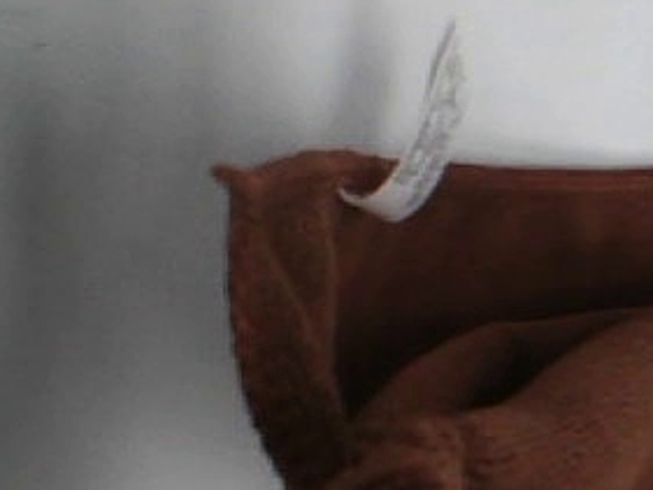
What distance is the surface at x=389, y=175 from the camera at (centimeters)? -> 23.3 cm
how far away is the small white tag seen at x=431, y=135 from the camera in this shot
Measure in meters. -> 0.241 m
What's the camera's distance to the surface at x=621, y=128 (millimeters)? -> 261 mm
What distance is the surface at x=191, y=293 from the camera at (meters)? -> 0.232 m
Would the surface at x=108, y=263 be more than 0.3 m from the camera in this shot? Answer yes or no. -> no
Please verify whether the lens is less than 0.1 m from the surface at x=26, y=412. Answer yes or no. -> no
